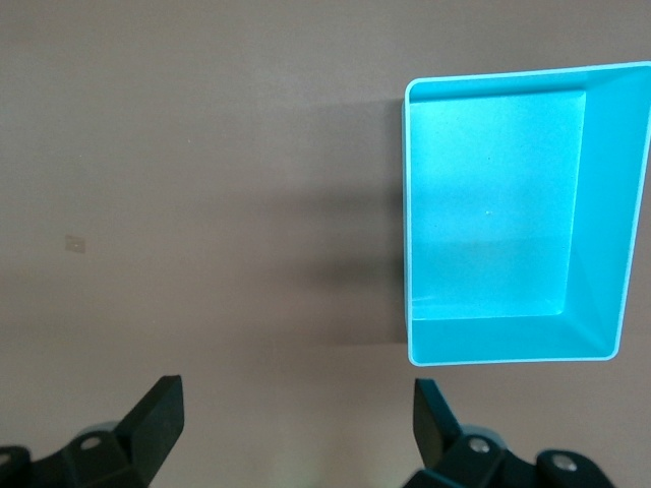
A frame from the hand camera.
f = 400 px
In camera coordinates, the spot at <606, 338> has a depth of 46 centimeters.
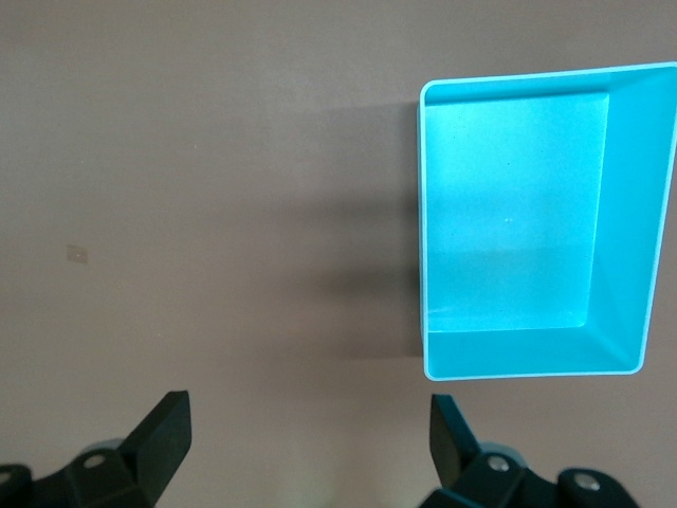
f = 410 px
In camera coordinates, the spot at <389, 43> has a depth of 47 centimeters.
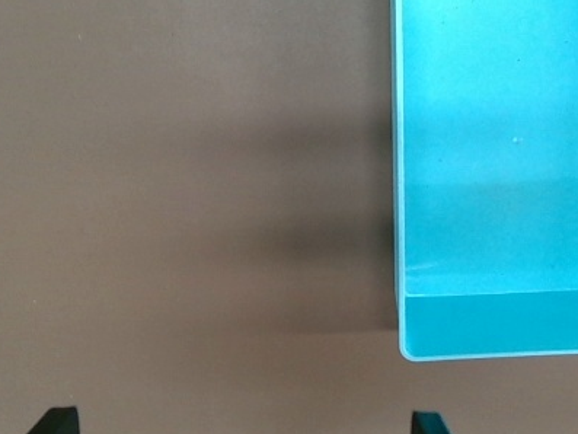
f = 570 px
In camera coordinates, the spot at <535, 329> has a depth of 50 centimeters.
